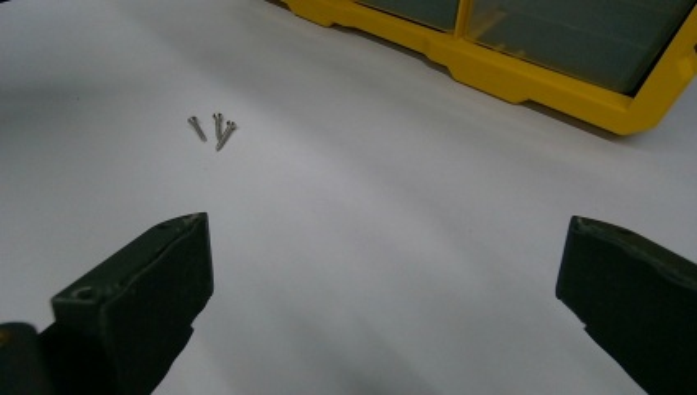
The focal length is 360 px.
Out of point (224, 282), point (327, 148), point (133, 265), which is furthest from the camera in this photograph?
point (327, 148)

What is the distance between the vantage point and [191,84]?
0.971ft

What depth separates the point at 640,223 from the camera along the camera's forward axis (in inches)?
7.17

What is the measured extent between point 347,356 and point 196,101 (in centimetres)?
22.6

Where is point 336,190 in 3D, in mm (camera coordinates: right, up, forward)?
(-7, 4, 211)

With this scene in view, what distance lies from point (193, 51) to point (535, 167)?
1.002 feet

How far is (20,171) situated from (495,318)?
0.306 meters

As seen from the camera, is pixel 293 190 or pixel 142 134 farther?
pixel 142 134

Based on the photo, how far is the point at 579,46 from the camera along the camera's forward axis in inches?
8.46

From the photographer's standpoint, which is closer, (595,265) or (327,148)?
(595,265)

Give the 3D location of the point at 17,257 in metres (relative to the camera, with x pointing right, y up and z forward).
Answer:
(-0.182, -0.033, 0.196)

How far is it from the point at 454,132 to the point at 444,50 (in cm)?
7.3

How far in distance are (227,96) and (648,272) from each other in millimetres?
278

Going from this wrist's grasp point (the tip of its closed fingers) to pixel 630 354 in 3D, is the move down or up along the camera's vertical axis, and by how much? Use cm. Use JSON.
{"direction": "down", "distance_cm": 2.6}

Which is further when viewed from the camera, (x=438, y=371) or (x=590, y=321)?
(x=438, y=371)

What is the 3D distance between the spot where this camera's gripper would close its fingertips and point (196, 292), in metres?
0.056

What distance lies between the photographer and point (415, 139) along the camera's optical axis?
234 mm

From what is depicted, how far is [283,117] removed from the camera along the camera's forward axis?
0.848 feet

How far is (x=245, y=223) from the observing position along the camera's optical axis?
0.201 meters

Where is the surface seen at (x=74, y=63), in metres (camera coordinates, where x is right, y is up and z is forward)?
(-0.255, 0.125, 0.331)

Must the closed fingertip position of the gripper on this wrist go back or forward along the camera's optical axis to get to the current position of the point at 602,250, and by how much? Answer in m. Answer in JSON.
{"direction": "back", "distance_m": 0.034}

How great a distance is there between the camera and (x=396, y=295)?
16.7cm

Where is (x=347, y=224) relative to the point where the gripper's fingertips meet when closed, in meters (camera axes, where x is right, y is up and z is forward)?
(-0.009, -0.008, 0.083)

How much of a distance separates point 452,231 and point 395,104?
113 millimetres

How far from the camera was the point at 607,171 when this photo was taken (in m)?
0.204

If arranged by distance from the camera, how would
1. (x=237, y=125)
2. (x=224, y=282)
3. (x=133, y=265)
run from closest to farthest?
(x=133, y=265) → (x=224, y=282) → (x=237, y=125)

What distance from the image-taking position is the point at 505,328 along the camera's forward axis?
0.504 ft
